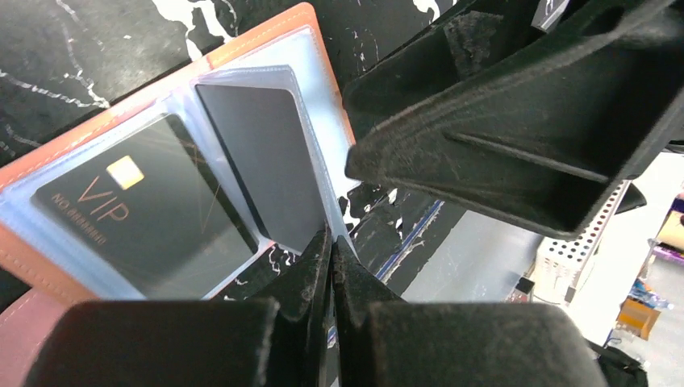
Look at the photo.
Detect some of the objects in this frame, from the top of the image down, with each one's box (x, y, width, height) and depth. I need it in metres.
- black VIP card: [196, 85, 130, 167], 0.132 m
- black VIP card: [33, 115, 223, 183], 0.144 m

